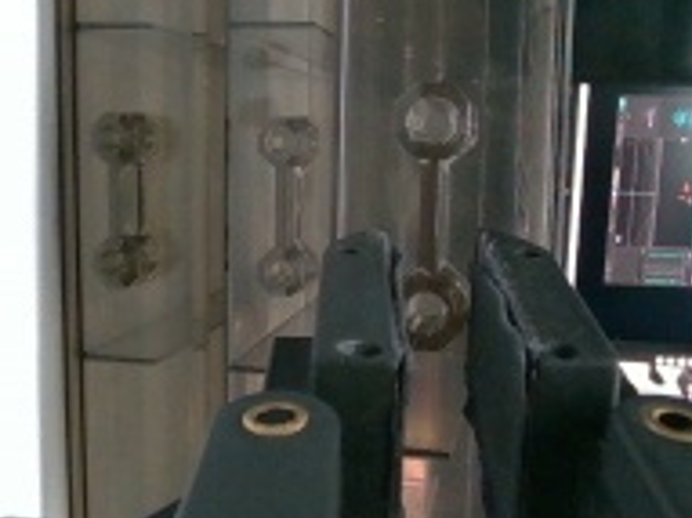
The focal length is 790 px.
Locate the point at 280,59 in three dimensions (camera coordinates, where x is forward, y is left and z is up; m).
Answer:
(0.149, 0.012, 0.038)

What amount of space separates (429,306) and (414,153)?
26 mm

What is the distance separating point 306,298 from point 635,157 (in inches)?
55.73

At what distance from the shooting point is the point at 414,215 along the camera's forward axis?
0.135 m

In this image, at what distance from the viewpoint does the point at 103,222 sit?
0.161 metres

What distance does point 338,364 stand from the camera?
0.078 m

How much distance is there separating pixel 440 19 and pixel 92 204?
0.264ft

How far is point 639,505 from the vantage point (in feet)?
0.213

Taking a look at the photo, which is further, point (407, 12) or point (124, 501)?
point (124, 501)

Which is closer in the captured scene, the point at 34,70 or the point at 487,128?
the point at 487,128

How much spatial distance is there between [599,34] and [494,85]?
151.4 centimetres

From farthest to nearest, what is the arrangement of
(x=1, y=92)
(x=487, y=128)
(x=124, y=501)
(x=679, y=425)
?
(x=124, y=501) > (x=1, y=92) > (x=487, y=128) > (x=679, y=425)

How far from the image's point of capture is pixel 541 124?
127 millimetres

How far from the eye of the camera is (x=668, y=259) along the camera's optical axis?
145.0 centimetres

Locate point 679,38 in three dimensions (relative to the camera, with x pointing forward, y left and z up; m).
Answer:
(1.506, -0.647, 0.430)

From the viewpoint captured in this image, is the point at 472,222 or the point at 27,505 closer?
the point at 472,222

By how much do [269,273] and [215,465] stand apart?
91 millimetres

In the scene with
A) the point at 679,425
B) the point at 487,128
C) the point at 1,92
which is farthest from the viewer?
the point at 1,92

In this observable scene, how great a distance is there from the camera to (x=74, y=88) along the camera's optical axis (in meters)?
0.164

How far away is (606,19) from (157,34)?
151.9 cm

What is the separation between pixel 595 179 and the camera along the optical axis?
1451 mm

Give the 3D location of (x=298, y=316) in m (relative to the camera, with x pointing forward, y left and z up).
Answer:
(0.152, 0.009, -0.011)

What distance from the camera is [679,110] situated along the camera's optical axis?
143.4 centimetres
